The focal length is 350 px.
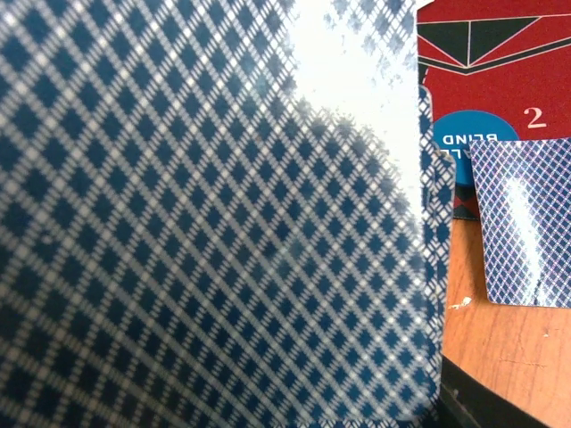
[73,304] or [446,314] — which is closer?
[73,304]

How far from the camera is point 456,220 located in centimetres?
18.0

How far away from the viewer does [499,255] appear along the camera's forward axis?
16.3 cm

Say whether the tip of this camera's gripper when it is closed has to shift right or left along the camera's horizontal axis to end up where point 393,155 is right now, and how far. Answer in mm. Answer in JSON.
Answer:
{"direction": "right", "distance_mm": 17}

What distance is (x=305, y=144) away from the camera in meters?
0.057

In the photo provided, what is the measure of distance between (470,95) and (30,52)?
22.3 centimetres

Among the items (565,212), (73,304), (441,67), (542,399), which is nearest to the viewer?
(73,304)

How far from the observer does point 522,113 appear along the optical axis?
0.635 ft

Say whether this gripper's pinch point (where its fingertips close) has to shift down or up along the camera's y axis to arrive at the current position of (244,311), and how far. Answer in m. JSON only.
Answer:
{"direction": "up", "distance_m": 0.020}

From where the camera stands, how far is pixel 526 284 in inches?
6.20

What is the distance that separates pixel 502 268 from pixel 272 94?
0.506 ft

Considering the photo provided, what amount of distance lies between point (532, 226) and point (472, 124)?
0.215ft

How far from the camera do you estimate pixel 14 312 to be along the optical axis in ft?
0.147

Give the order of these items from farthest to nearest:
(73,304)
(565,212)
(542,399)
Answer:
1. (565,212)
2. (542,399)
3. (73,304)

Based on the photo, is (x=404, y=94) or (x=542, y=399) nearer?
(x=404, y=94)

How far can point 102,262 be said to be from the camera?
0.159 ft

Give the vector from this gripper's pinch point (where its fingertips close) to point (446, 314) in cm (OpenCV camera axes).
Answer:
(7.6, 1.2, 6.8)

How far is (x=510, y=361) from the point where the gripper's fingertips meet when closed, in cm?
11.5

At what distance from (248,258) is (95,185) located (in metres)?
0.024

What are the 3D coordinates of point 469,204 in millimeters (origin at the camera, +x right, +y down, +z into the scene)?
(97, -5, 179)

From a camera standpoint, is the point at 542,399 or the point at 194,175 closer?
the point at 194,175

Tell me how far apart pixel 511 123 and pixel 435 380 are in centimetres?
18.4

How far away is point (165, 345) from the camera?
0.168ft

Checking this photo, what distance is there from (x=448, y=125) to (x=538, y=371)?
12.9cm

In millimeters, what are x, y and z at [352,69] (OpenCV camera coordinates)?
(12, -24, 58)

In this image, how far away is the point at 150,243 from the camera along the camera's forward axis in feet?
0.166

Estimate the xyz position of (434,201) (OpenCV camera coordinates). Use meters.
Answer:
(0.026, -0.002, 0.060)
